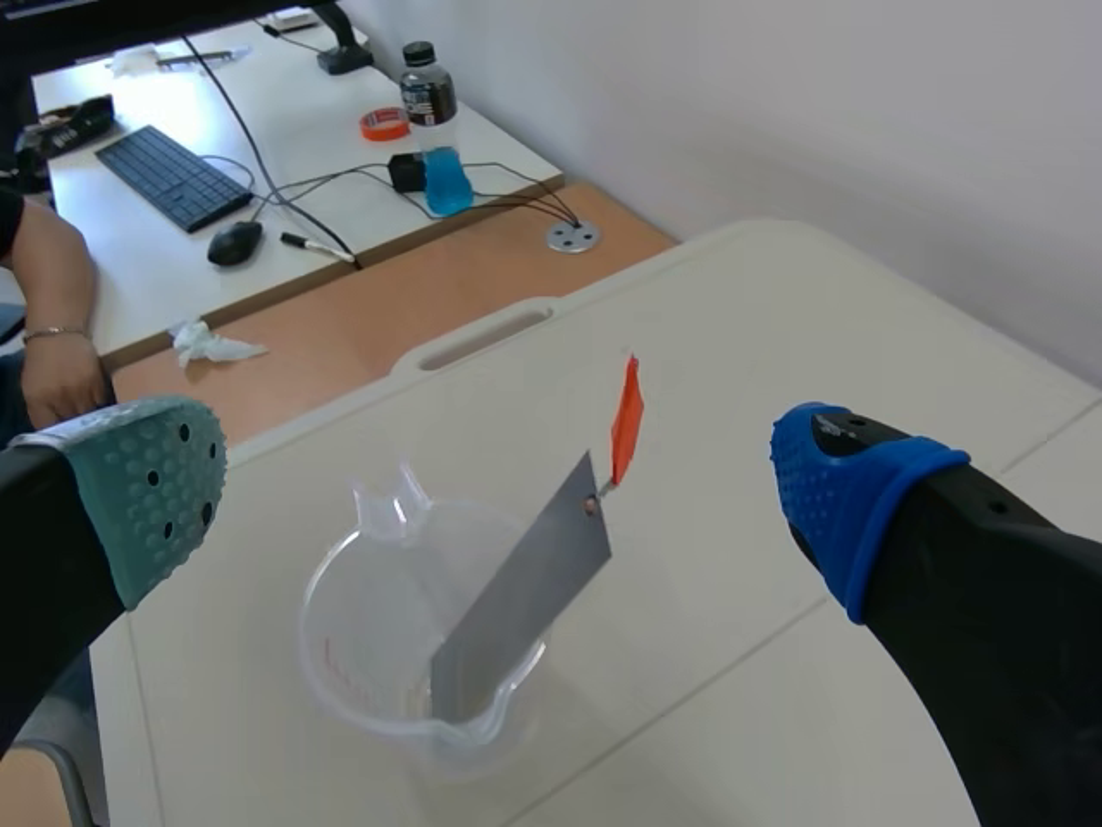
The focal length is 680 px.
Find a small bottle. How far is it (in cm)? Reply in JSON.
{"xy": [426, 85], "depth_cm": 85.2}
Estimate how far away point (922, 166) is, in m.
0.562
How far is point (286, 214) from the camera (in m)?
1.014
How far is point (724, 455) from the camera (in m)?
0.384
